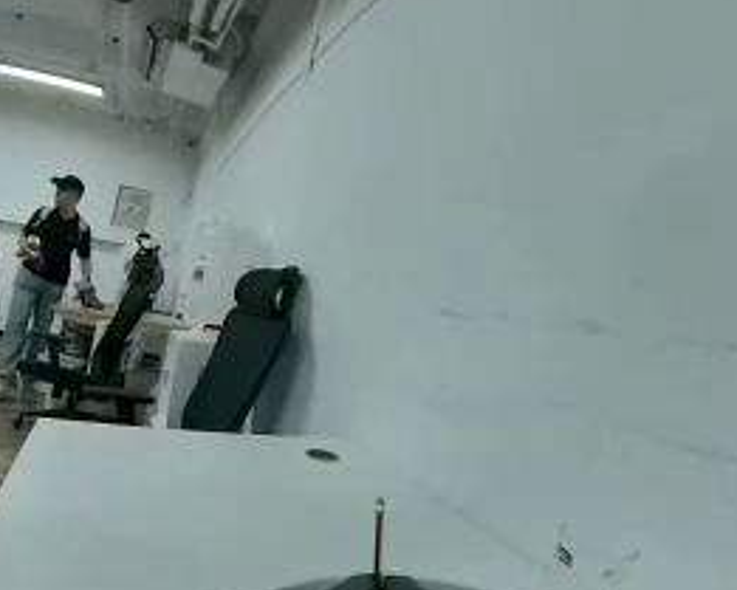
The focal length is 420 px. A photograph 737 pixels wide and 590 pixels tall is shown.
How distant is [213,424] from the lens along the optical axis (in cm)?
122.9

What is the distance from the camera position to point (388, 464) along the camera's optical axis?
78.6 cm

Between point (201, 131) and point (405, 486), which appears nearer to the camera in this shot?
point (405, 486)

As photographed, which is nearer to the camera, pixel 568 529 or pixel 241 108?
pixel 568 529

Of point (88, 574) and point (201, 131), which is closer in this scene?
point (88, 574)

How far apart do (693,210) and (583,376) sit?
237mm

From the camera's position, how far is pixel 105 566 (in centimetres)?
29.9

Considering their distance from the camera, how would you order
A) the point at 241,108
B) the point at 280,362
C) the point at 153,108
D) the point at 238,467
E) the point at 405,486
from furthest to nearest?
the point at 153,108 > the point at 241,108 > the point at 280,362 > the point at 405,486 > the point at 238,467

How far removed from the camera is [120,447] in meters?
0.587

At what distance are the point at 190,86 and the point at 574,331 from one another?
4388mm

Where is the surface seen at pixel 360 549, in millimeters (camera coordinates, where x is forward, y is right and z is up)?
(435, -12, -291)

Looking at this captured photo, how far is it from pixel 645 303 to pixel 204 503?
1.915 ft

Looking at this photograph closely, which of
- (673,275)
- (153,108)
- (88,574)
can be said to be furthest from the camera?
(153,108)

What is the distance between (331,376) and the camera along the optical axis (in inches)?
42.18

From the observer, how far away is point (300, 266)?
56.37 inches

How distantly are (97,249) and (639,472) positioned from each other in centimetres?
626.5

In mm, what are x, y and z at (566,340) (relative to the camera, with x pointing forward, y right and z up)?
(526, 259, -54)

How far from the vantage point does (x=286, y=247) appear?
1617 mm

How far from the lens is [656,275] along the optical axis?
43.8 cm

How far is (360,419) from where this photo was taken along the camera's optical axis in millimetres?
910

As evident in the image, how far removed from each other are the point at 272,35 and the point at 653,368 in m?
3.546

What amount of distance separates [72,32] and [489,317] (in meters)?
5.649

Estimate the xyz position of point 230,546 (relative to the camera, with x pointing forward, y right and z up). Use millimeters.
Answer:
(388, -150, -258)
